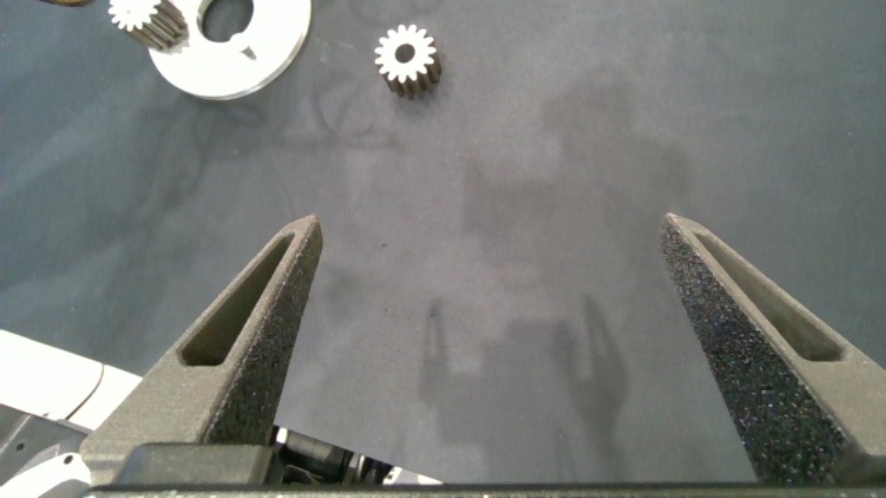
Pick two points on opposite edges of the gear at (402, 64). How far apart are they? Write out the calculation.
True size ≈ 4.0 cm
Edges: (382, 74), (436, 50)
Size in pixels = √((436 - 382)² + (74 - 50)²) = 59 px
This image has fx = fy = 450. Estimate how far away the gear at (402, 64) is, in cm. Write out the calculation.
Distance = focal length · true size / size in pixels = 450 · 4.0 / 59 = 30.5 cm
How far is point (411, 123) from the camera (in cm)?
32.3
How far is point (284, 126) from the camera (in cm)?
33.9
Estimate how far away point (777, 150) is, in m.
0.283
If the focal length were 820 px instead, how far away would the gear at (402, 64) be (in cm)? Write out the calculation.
Distance = focal length · true size / size in pixels = 820 · 4.0 / 59 = 55.6 cm
